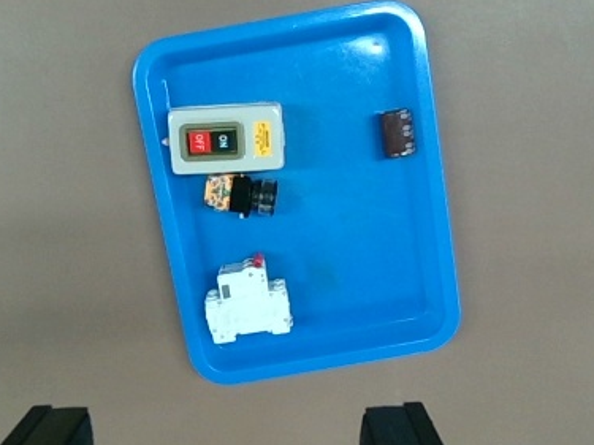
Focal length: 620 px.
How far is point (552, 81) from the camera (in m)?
0.58
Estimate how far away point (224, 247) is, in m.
0.61
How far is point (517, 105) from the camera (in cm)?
58.4
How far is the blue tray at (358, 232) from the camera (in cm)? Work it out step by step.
Physical span: about 33.2 cm
Edge pixels: (272, 20), (330, 366)
Span in the image = sqrt((330 - 272)^2 + (366 - 20)^2) = 351 px
Depth = focal length * physical span / span in the image = 620 * 33.2 / 351 = 58.6 cm
